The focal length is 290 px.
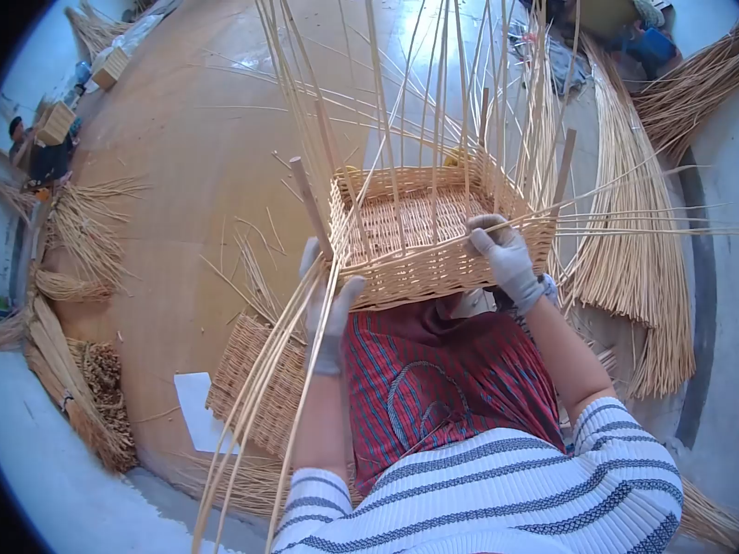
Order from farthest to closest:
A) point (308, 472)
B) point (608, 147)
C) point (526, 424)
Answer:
point (608, 147), point (526, 424), point (308, 472)

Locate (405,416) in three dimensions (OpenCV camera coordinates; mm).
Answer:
(63, 260, 481)

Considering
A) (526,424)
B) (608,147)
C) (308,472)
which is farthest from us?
(608,147)

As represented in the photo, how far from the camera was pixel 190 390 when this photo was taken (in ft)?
2.850

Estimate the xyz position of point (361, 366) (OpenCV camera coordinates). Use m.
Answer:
(-0.017, 0.162, 0.497)

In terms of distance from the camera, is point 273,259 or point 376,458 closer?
point 376,458

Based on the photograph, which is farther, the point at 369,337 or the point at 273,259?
the point at 273,259

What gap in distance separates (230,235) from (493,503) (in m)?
1.081

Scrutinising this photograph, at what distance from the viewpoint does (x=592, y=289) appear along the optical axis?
2.573ft

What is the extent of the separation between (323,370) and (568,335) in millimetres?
371

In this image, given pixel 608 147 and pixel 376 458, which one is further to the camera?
pixel 608 147

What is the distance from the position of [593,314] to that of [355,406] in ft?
2.985

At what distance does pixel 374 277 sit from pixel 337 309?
105mm

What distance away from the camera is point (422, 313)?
0.836 m

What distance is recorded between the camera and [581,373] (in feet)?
1.056

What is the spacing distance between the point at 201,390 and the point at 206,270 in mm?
454

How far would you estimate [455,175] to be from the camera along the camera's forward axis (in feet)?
2.441

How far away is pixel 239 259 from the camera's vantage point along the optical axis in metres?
0.959

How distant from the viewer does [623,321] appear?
0.783 meters

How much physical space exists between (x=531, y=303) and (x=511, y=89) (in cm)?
103.1

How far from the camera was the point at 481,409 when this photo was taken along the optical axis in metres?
0.520

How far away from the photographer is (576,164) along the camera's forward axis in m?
0.870

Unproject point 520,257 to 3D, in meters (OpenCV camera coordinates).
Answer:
(0.220, -0.029, 0.375)
